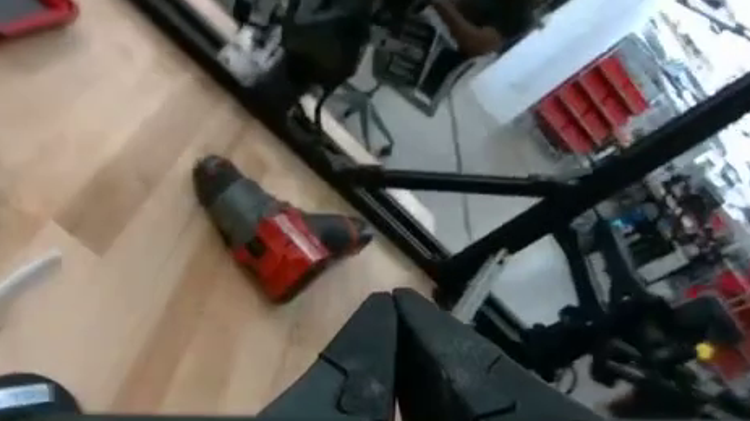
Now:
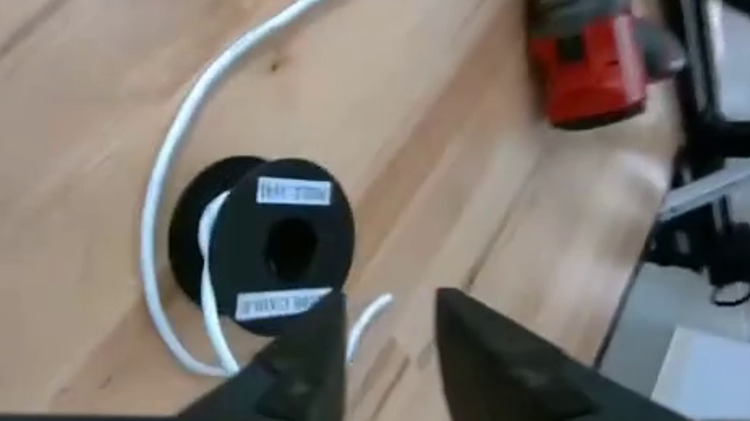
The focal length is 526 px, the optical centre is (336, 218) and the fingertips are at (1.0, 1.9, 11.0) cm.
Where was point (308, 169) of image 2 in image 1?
[26, 378]
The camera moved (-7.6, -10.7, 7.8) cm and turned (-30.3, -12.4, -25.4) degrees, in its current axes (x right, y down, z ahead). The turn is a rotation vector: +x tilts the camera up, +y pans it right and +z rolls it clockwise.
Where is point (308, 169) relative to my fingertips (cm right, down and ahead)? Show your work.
In image 1: (26, 378)
Lens distortion: small
Corrected for the turn = (26, 378) rotated by (30.3, 12.4, 25.4) degrees = (178, -18)
Disparity in y = -18 - 169 = -187 px
Pixels from centre = -18 - 218 = -236 px
Depth = (focal length * move down - pixels from centre * move ahead) / disparity = (526 * (-10.7) - (-236) * 7.8) / (-187) = (-5628.2 - (-1840.8)) / (-187) = -3787.4 / (-187) = 20.3 cm
Right of the camera = (x - centre x) * depth / focal length = (308 - 336) * 20.3 / 526 = -1.1 cm
Down from the camera = (y - centre y) * depth / focal length = (169 - 218) * 20.3 / 526 = -1.9 cm
Offset = (right, down, depth) - fingertips = (-1.1, -1.9, 20.3) - (1.0, 1.9, 11.0) = (-2.1, -3.8, 9.3) cm
Between the fingers? no
